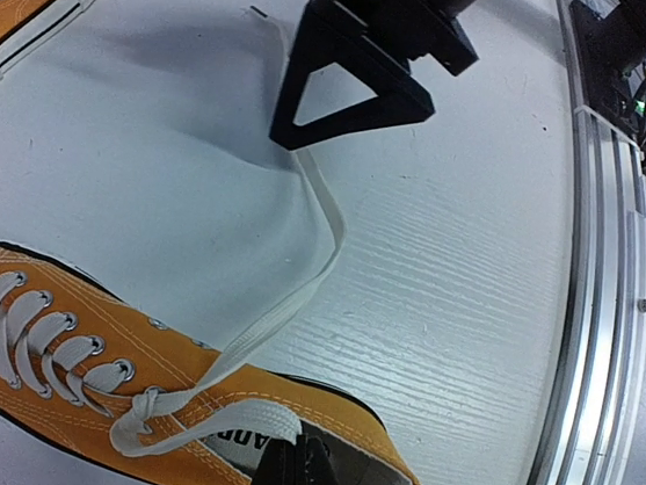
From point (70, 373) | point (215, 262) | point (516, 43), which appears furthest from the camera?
point (516, 43)

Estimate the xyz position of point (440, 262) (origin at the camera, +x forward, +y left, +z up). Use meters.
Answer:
(0.231, -0.071, -0.012)

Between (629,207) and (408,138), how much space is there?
8.78 inches

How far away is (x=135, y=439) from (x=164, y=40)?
0.807 feet

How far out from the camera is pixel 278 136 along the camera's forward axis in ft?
0.653

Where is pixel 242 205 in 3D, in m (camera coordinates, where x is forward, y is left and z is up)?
(0.213, 0.044, 0.020)

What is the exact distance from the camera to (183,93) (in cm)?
22.6

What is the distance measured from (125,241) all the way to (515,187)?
0.850ft

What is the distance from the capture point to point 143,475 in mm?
130

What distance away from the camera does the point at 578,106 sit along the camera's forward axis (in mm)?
311

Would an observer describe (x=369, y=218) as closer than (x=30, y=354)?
No

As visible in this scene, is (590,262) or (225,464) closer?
(225,464)

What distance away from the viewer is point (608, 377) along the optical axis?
226 millimetres

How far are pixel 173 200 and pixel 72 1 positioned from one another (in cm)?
18.2

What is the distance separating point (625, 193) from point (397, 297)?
256 mm

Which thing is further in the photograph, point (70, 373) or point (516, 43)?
point (516, 43)

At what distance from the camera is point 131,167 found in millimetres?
205

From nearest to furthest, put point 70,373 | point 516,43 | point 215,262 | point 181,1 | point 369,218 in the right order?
point 70,373 < point 215,262 < point 369,218 < point 181,1 < point 516,43

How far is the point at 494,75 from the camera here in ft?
0.976

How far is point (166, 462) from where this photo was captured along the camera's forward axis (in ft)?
0.417

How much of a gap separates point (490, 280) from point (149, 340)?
20.0 centimetres

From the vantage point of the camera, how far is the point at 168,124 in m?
0.217

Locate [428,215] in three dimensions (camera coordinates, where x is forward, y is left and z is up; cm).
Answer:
(23.9, -6.5, 1.7)
